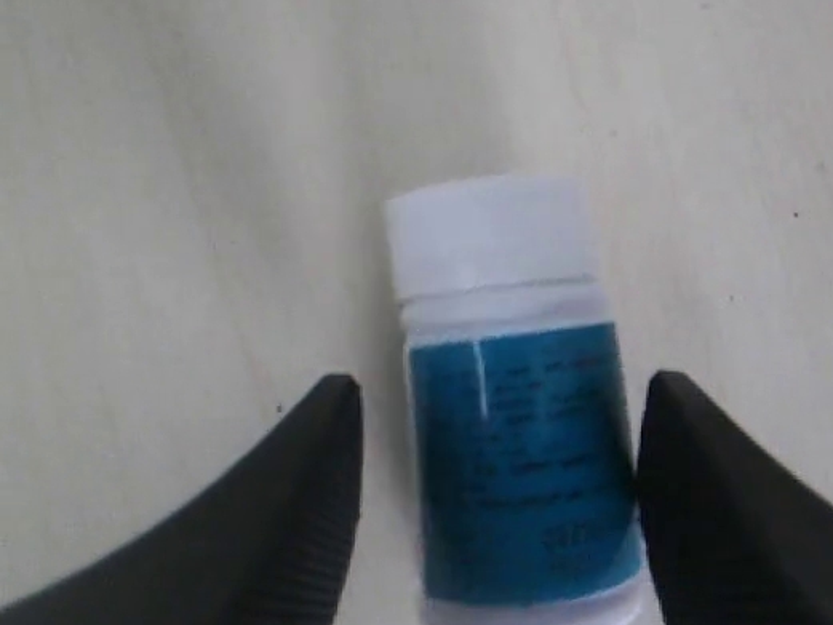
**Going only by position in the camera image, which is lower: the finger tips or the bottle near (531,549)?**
the bottle near (531,549)

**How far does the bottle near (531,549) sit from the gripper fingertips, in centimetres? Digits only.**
1.9

